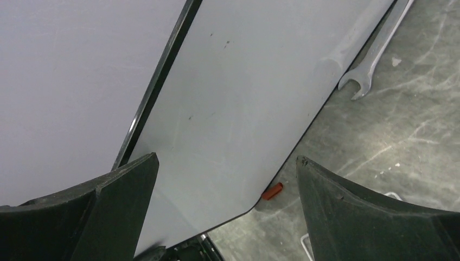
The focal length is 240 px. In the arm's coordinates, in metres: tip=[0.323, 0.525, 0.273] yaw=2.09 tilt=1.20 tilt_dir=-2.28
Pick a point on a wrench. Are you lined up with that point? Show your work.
Wrench: at (359, 74)
Where the gripper would land if lowered straight down: (343, 169)
Offset right in the picture ~ 0.035 m
Offset up in the picture ~ 0.134 m
Picture right, in the arm's axes = (cos(yaw), sin(yaw)) = (cos(2.09), sin(2.09)) = (-0.496, 0.868)
Picture up, in the arm's axes = (-sin(yaw), cos(yaw)) = (-0.868, -0.496)
Move = offset right * picture right + offset up * picture up = 0.035 * (-0.496, 0.868) + 0.134 * (-0.868, -0.496) = (-0.134, -0.036) m
New position = tip + move = (0.323, 0.525) + (-0.134, -0.036) = (0.189, 0.489) m
Length of the move = sqrt((-0.134)**2 + (-0.036)**2) = 0.139 m
Lined up (within 0.02 m)? 0.139 >= 0.02, so no
